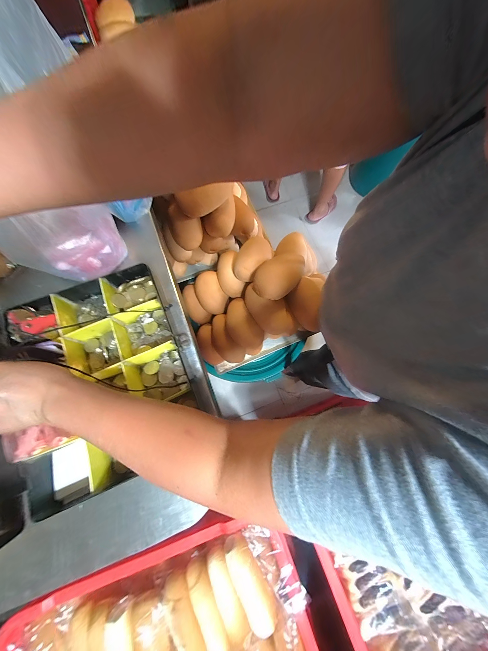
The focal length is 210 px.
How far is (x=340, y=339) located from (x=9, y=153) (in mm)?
297

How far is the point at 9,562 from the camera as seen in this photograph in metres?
0.282

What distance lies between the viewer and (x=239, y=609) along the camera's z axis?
333 mm

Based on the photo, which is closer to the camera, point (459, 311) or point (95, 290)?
point (459, 311)

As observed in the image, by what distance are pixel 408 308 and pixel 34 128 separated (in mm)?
281

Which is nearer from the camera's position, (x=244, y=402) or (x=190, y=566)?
(x=190, y=566)

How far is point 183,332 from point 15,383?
211 millimetres

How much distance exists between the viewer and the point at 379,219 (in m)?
0.198

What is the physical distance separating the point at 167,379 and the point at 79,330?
15.2cm

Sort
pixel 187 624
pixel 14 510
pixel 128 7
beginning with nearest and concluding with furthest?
pixel 14 510
pixel 187 624
pixel 128 7

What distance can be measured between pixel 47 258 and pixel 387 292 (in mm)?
469

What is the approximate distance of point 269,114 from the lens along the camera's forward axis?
0.141 meters

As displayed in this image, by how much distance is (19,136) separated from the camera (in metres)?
0.121

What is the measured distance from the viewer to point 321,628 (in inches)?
21.38

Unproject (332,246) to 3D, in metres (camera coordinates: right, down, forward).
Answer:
(0.538, -0.478, 1.281)

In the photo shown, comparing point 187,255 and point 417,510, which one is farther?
point 187,255

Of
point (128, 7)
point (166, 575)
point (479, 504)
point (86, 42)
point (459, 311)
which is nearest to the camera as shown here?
point (479, 504)

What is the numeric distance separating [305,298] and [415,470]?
43.8cm

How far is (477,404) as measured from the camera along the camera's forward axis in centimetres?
11.0

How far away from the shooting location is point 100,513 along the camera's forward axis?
1.001ft

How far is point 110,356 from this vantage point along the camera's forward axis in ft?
1.150

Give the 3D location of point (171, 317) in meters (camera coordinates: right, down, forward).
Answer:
(-0.131, -0.014, 0.382)

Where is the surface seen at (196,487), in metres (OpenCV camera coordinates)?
(-0.041, 0.141, 0.184)
